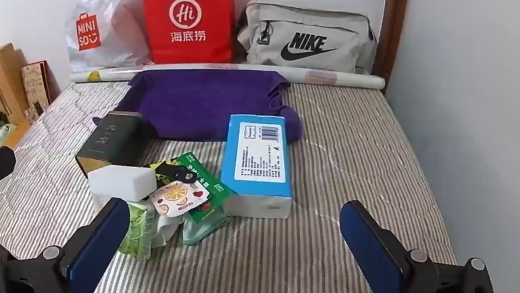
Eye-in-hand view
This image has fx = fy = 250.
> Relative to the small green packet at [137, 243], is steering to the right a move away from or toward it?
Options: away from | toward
away from
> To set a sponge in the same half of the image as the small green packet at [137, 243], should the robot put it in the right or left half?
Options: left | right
left
